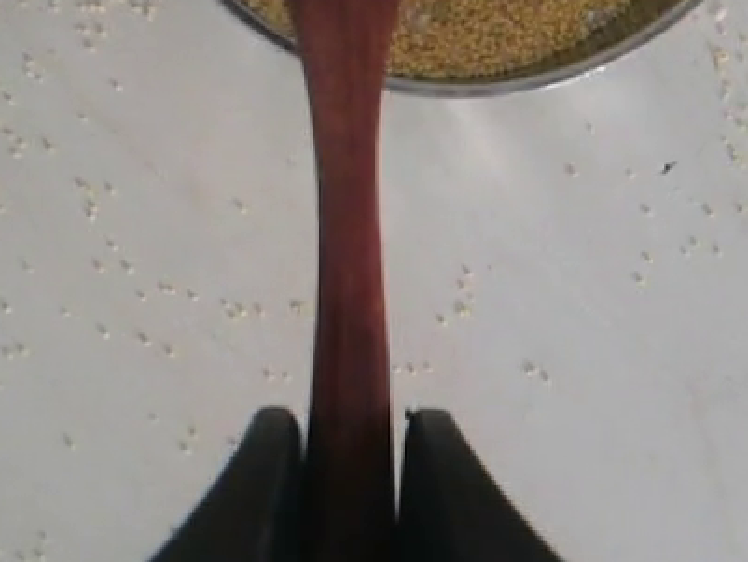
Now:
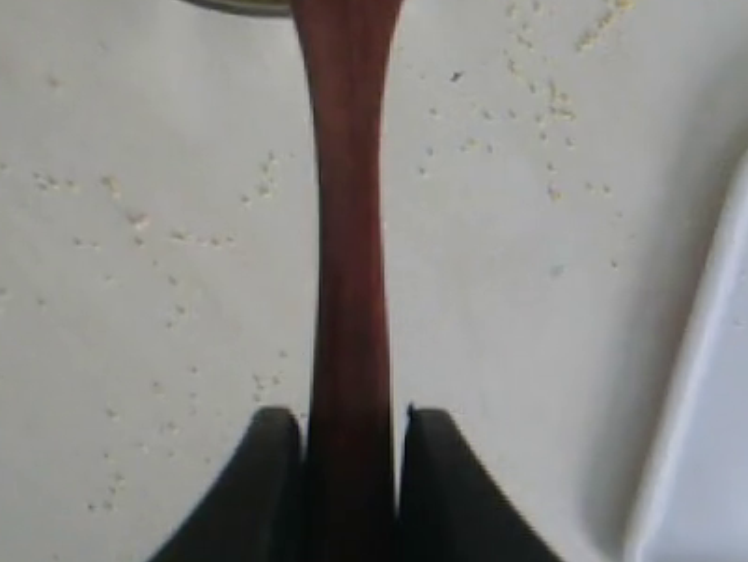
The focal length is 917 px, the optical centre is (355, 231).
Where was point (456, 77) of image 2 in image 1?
[667, 169]
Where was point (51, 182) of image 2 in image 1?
[238, 308]
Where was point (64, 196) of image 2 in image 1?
[251, 323]
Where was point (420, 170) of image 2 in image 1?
[635, 275]
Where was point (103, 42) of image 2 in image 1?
[287, 158]
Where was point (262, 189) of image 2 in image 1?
[458, 306]
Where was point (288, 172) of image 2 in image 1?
[486, 285]
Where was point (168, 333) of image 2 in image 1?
hidden
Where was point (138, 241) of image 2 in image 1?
hidden
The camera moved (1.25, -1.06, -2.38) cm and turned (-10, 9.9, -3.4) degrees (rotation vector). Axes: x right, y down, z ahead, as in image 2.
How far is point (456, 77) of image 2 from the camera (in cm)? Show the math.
Same point in image 1: (667, 169)
Lens distortion: small
Without the rotation = (667, 169) rotated by (10, -9.9, 3.4) degrees = (511, 24)
Shift in x = 511 - 456 = 55 px
Pixels from centre = 511 - 355 = 156 px
Depth = (focal length × move right - pixels from centre × move ahead) / shift = (917 × 1.25 - 156 × (-2.38)) / 55 = (1146.25 - (-371.28)) / 55 = 1517.53 / 55 = 27.6 cm
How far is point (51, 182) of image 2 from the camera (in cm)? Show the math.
Same point in image 1: (238, 308)
Lens distortion: small
Without the rotation = (238, 308) rotated by (10, -9.9, 3.4) degrees = (71, 135)
Shift in y = 135 - 182 = -47 px
Pixels from centre = 135 - 231 = -96 px
Depth = (focal length × move down - pixels from centre × move ahead) / shift = (917 × (-1.06) - (-96) × (-2.38)) / (-47) = (-972.02 - 228.48) / (-47) = -1200.5 / (-47) = 25.5 cm
